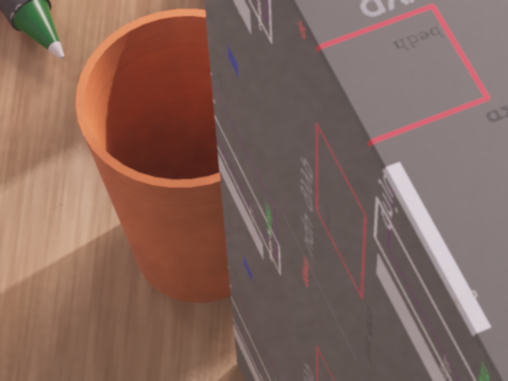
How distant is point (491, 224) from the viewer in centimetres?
35.1

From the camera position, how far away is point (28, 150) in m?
0.712

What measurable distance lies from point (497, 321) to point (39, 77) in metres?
0.420

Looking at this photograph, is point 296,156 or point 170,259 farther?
point 170,259

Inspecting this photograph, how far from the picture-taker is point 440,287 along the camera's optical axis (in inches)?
13.72

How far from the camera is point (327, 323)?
1.541ft

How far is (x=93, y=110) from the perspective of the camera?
0.613 m

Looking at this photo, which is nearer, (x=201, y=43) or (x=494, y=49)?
(x=494, y=49)

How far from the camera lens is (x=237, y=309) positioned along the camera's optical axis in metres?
0.611

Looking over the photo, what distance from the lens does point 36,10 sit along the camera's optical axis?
2.389ft

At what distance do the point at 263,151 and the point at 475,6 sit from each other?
4.13 inches

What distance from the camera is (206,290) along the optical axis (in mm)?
663

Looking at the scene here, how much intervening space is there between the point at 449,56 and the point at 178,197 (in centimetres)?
22.8

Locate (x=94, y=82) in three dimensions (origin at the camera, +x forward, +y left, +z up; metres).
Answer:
(0.611, 0.055, 0.037)

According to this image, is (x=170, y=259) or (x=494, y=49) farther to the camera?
(x=170, y=259)

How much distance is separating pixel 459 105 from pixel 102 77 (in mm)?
269

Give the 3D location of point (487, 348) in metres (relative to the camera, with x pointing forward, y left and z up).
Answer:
(0.337, -0.044, -0.030)
